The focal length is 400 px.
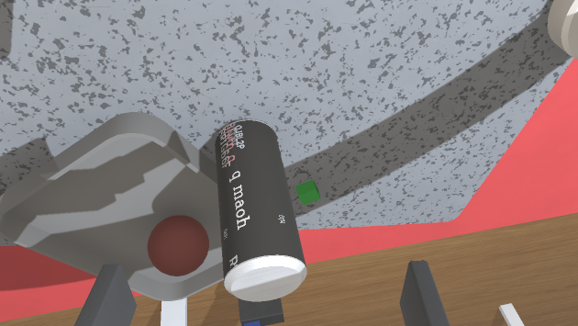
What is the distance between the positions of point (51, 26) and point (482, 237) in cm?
230.3

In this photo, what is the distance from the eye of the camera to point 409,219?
1.574 ft

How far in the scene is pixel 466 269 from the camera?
2427 mm

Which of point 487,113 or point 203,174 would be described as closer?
point 203,174

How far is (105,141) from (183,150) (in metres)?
0.058

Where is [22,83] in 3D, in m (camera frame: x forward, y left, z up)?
(0.272, 0.180, 0.054)

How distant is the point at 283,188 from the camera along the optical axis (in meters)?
0.286

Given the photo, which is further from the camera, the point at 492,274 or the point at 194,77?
the point at 492,274

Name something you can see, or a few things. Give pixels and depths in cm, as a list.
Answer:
- tray [117,204]: 37.0 cm
- ball [178,245]: 35.6 cm
- block [307,192]: 39.0 cm
- can [256,215]: 25.8 cm

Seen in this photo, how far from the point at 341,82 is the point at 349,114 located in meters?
0.035

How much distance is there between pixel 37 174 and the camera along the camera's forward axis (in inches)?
12.68

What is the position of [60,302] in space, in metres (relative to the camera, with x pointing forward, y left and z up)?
(0.482, 0.274, -0.167)

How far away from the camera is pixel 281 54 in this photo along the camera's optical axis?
0.954ft

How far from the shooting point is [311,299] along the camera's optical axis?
7.747 feet

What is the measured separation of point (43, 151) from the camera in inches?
12.44

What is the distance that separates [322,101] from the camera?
1.077 feet

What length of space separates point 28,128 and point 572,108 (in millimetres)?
475

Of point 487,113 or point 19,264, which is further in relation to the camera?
point 19,264
